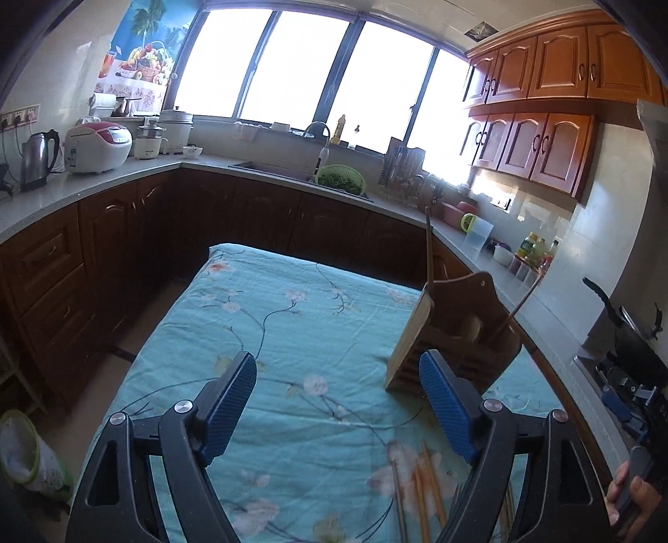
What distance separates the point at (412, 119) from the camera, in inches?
64.7 in.

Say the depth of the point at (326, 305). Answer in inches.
Approximately 18.0 in.

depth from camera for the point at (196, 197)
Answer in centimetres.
Around 118.4 cm.

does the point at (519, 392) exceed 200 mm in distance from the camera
yes

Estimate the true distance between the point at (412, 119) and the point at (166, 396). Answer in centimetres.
Looks like 213.1 cm.

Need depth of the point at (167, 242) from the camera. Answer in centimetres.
Its depth is about 126.5 cm.

